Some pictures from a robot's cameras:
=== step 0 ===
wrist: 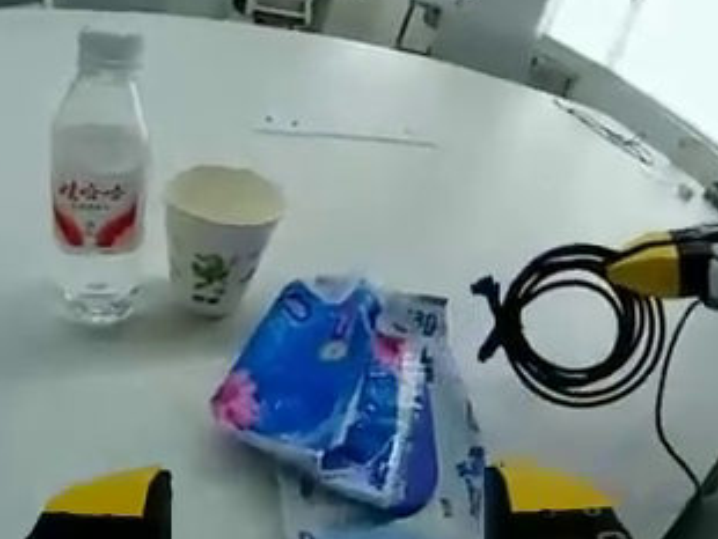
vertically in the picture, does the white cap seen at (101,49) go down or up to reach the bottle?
Down

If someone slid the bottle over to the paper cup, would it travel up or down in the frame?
Down

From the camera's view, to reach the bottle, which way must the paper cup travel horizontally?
Left

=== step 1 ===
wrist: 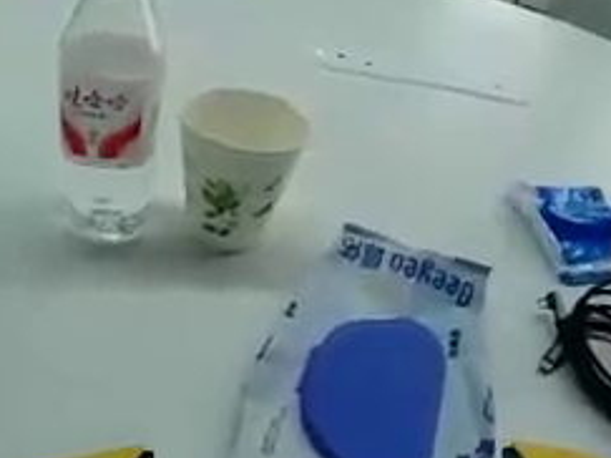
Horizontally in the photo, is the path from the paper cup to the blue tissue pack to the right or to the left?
Right

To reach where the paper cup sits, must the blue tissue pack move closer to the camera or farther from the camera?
Closer

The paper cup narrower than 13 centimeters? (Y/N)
Y

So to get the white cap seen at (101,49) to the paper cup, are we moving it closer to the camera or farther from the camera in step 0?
Farther

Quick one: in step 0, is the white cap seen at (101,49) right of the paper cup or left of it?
Left

